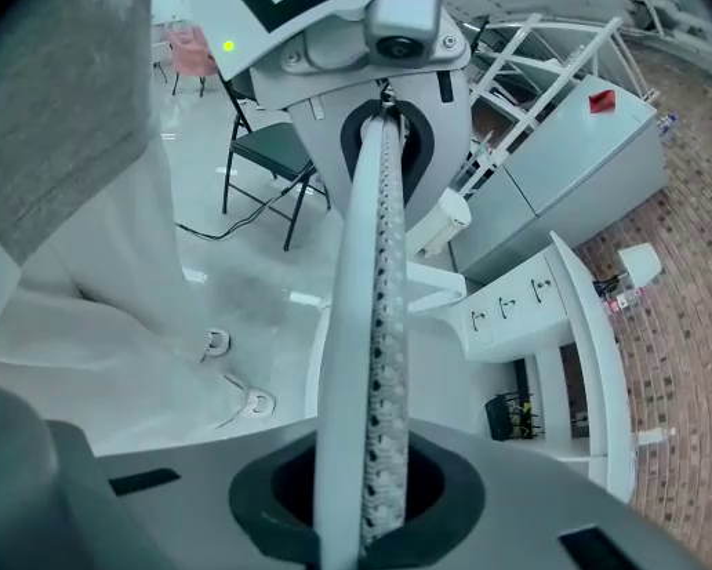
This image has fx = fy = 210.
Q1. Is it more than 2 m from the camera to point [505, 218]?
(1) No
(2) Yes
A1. 1

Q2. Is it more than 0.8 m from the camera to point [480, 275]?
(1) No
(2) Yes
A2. 2

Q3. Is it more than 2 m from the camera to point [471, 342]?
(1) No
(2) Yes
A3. 1

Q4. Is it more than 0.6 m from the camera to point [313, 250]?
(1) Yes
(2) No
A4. 1

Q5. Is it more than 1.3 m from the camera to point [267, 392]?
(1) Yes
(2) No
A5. 2

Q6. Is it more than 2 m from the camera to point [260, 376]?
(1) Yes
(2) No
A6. 2

